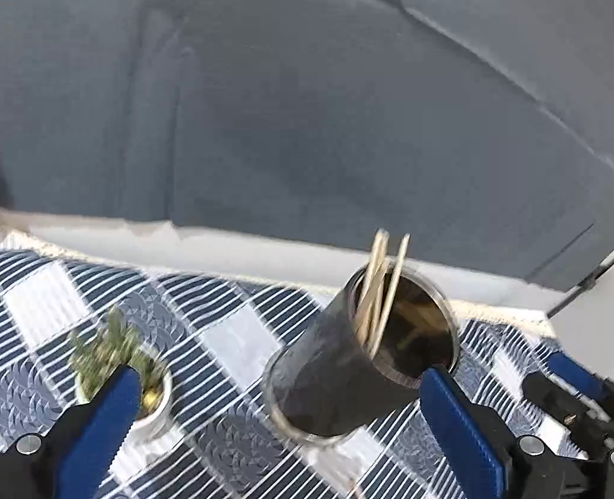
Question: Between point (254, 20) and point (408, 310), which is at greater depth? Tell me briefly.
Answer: point (408, 310)

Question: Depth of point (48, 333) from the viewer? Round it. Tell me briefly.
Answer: Maybe 28 cm.

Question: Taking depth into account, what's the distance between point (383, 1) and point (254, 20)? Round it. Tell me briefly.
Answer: Close to 10 cm.

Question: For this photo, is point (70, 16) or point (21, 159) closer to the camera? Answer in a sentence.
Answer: That would be point (70, 16).

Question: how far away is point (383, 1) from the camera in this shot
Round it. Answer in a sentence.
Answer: I'd say 24 cm.

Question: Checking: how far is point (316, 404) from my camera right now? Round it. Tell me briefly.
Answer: 28 cm.

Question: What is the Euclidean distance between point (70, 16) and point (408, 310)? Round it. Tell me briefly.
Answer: Approximately 37 cm.

